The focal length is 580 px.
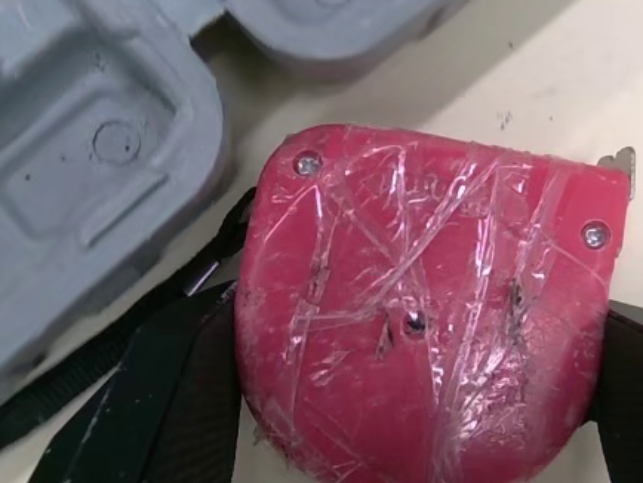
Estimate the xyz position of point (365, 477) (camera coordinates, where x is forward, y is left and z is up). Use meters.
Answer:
(0.082, -0.006, -0.034)

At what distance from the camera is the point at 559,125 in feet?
0.36

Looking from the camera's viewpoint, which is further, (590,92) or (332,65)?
(590,92)

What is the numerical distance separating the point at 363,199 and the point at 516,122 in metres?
0.04

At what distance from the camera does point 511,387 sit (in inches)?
3.18

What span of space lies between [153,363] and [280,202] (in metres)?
0.03

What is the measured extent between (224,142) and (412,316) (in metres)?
0.04

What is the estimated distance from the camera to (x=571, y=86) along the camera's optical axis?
110 millimetres

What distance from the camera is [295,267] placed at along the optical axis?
0.09 m

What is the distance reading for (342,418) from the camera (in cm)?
8.3

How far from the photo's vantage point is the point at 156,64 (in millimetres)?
88

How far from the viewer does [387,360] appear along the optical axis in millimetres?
82

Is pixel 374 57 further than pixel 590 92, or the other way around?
pixel 590 92

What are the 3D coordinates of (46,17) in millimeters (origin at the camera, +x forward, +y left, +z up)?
(99, 44, 36)

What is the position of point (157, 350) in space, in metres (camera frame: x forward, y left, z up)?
(0.076, 0.021, -0.014)

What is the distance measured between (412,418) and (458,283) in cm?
2.1

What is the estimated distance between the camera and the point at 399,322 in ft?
0.27

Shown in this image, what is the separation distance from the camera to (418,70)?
4.32 inches

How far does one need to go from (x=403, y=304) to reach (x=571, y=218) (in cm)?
2.9

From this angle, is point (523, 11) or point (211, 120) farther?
point (523, 11)

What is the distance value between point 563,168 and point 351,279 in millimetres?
37
